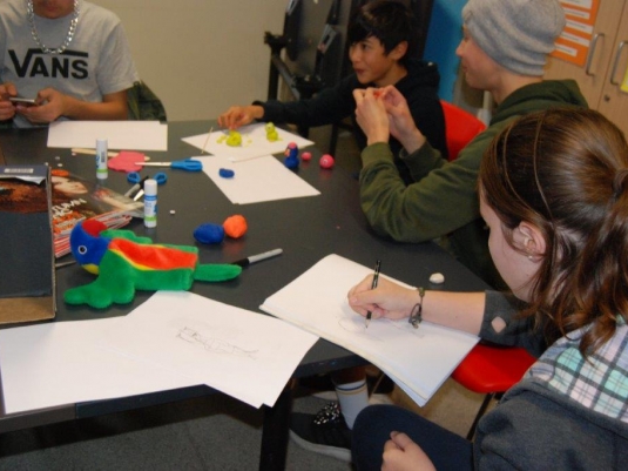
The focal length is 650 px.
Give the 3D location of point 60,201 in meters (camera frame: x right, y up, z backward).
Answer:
(-0.52, 0.07, -1.32)

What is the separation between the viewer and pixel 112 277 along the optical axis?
3.45ft

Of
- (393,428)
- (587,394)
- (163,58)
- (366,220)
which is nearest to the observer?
(587,394)

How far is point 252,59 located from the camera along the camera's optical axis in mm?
3704

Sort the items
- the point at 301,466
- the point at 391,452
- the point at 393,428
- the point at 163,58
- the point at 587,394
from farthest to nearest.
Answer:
1. the point at 163,58
2. the point at 301,466
3. the point at 393,428
4. the point at 391,452
5. the point at 587,394

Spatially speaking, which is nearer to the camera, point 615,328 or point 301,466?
point 615,328

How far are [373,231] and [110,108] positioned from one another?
41.3 inches

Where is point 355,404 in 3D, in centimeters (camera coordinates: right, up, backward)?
(11, -45, -173)

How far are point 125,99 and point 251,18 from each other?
1.65m

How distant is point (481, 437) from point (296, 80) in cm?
247

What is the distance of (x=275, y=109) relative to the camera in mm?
2024

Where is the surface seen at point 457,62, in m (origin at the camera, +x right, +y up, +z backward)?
(0.68, 0.83, -3.10)

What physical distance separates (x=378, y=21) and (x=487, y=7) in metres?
0.56

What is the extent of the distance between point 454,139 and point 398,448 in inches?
46.1

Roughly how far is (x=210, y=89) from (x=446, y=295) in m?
2.82

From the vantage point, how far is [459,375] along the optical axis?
124 cm

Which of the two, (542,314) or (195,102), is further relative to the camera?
(195,102)

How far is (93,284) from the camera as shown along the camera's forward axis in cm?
104

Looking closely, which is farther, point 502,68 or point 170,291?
point 502,68

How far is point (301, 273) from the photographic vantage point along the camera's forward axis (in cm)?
120

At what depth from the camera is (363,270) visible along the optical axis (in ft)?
4.08

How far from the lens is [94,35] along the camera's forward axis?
206 cm

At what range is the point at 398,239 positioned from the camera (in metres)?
1.36
